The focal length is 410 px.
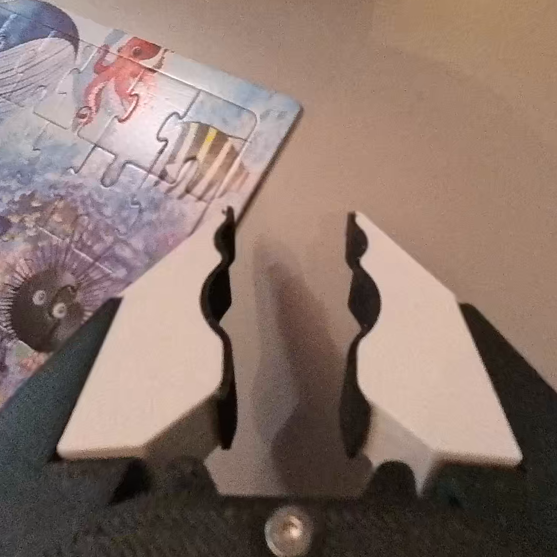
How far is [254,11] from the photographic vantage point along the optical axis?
0.193m

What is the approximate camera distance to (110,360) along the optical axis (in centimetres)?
8.0

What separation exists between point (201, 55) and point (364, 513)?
0.207 metres

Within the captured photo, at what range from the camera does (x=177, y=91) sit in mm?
195

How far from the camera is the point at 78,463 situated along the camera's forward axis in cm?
6.4

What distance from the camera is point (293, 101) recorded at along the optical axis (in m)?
0.180

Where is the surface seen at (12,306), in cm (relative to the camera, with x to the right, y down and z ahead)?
(-12.3, 1.2, 19.4)

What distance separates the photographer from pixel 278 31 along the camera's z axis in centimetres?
18.8

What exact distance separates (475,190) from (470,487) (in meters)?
0.126

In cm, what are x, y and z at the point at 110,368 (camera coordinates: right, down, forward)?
(-3.1, 1.6, 7.8)

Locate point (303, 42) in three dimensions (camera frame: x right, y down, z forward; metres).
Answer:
(0.012, -0.113, 0.184)

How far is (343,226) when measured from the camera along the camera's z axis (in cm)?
16.5

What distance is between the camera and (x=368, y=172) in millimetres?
166

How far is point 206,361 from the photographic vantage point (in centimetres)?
7.9
